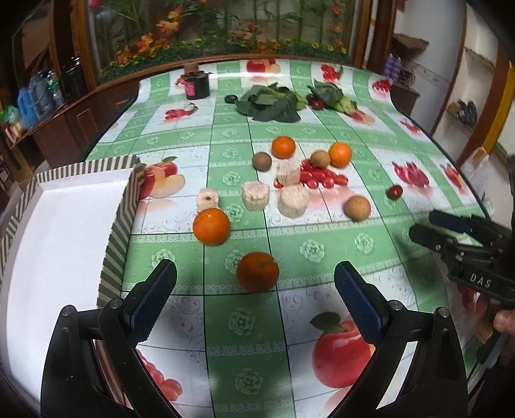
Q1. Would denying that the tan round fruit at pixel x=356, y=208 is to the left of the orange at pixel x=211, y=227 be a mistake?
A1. no

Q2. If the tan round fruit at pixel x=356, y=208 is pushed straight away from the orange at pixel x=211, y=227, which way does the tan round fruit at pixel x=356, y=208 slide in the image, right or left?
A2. right

